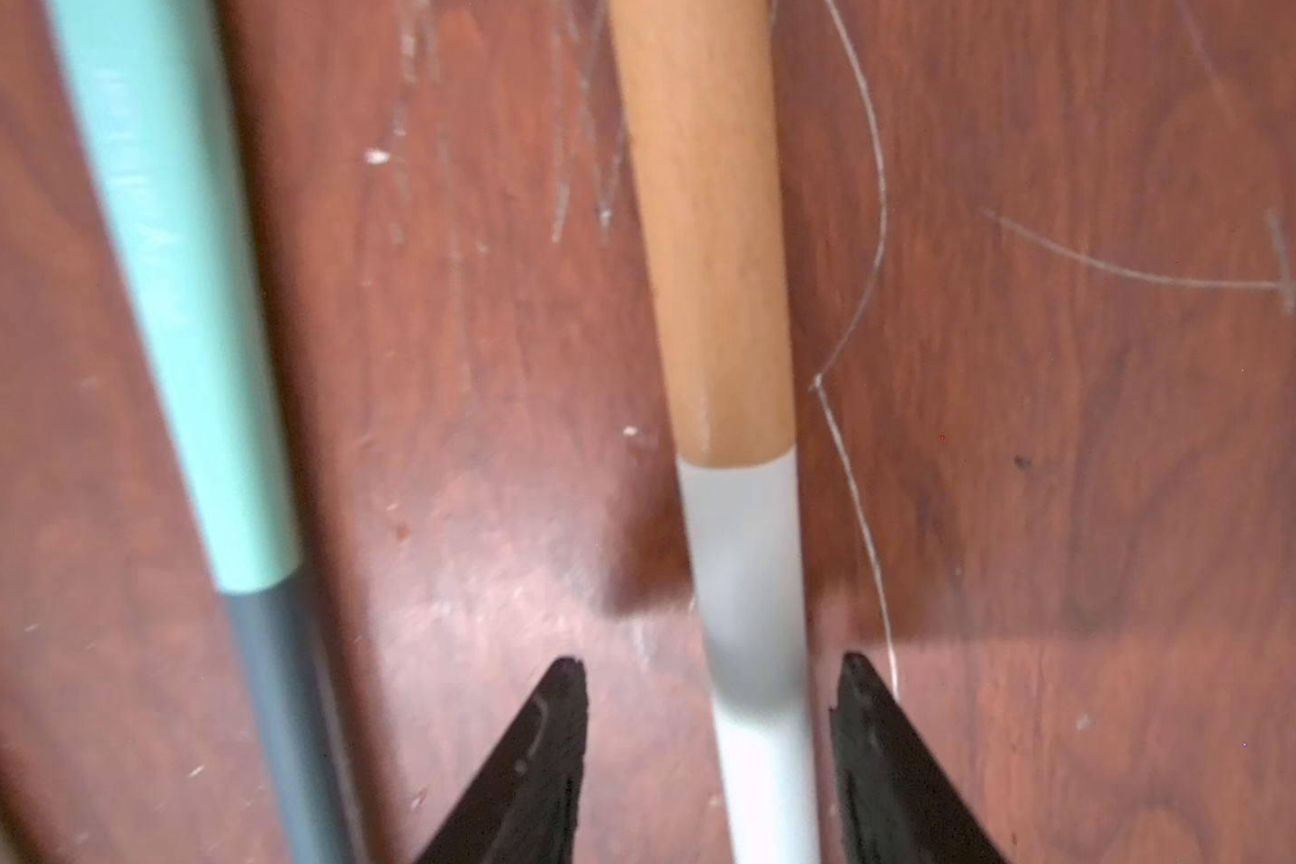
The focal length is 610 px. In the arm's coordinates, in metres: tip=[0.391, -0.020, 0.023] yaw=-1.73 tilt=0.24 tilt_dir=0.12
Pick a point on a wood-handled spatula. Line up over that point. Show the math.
Wood-handled spatula: at (693, 193)
Where the gripper would land: (717, 695)
Gap right in the image ≈ -0.002 m
Gap up in the image ≈ 0.072 m
Image right, in the arm's axes = (cos(yaw), sin(yaw)) = (cos(-1.73), sin(-1.73)) = (-0.159, -0.987)
Image up, in the arm's axes = (-sin(yaw), cos(yaw)) = (0.987, -0.159)
Move = gap right * image right + gap up * image up = -0.002 * (-0.159, -0.987) + 0.072 * (0.987, -0.159) = (0.071, -0.009) m
New position = tip + move = (0.391, -0.020) + (0.071, -0.009) = (0.462, -0.029) m
Distance to move = sqrt(0.071^2 + (-0.009)^2) = 0.072 m
Lined up before the move (within 0.02 m)? 0.072 >= 0.02, so no
